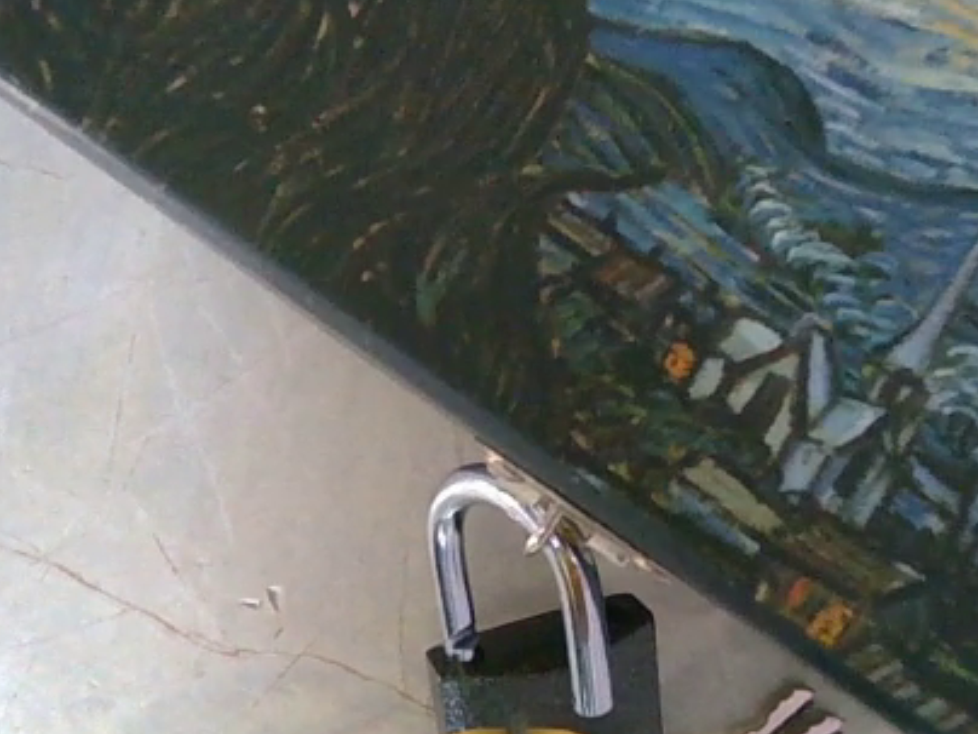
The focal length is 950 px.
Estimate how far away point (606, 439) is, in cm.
7.5
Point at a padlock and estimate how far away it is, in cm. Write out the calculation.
Pixel: (574, 667)
Opposite edges: (442, 613), (650, 616)
Apparent size = √((650 - 442)² + (616 - 613)²) = 208 px
Physical size ≈ 2.9 cm
Distance = focal length × physical size / apparent size = 950 × 2.9 / 208 = 13.2 cm
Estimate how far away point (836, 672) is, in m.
0.075
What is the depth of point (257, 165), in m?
0.075
